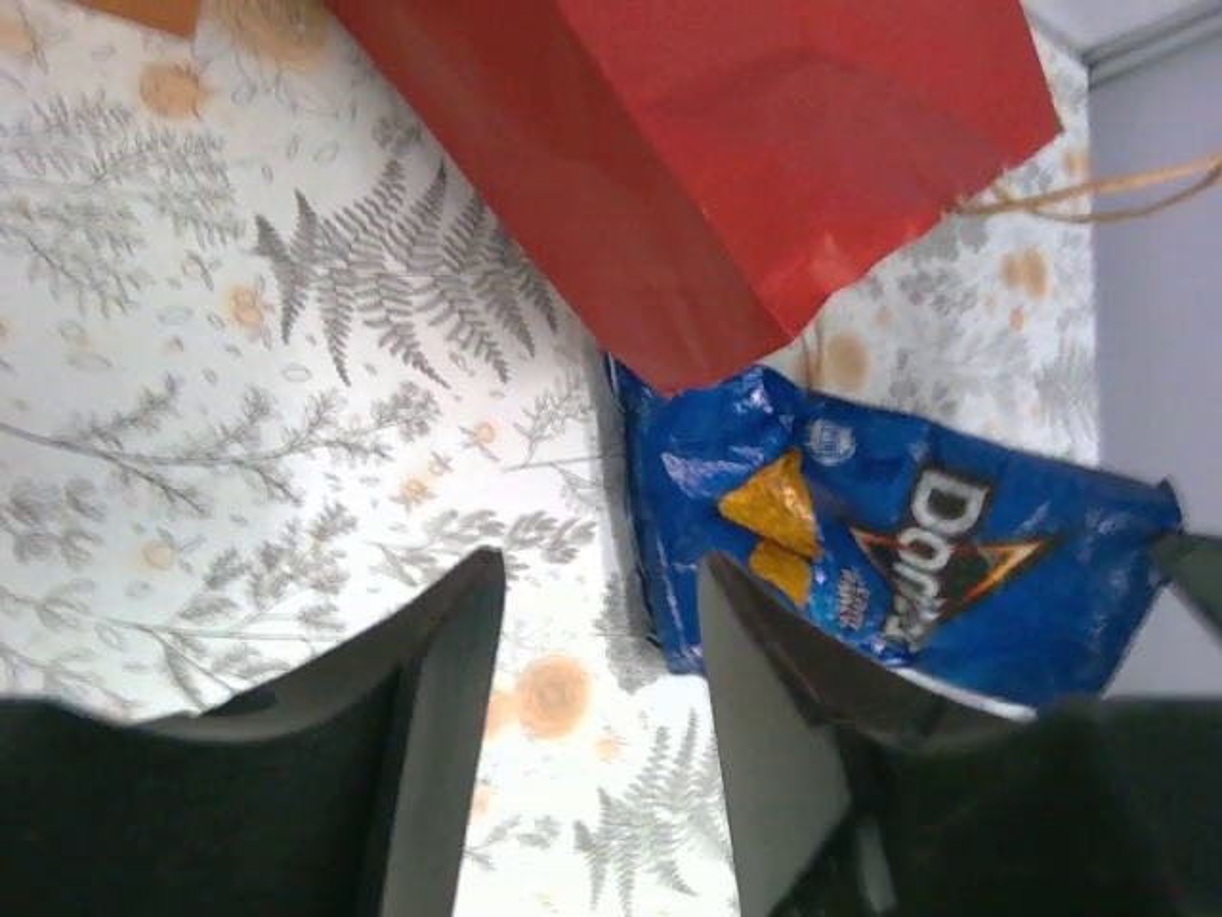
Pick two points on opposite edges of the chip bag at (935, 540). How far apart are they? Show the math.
True size ≈ 23.1 cm
Endpoints: (632, 510), (1150, 562)
Apparent size = sqrt((1150 - 632)^2 + (562 - 510)^2) = 521 px
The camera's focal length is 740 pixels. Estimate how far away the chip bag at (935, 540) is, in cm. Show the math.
Distance = focal length * true size / apparent size = 740 * 23.1 / 521 = 32.8 cm
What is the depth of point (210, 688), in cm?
26.7
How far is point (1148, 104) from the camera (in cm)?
72.5
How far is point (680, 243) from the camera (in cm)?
21.9
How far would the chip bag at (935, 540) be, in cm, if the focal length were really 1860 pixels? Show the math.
Distance = focal length * true size / apparent size = 1860 * 23.1 / 521 = 82.5 cm
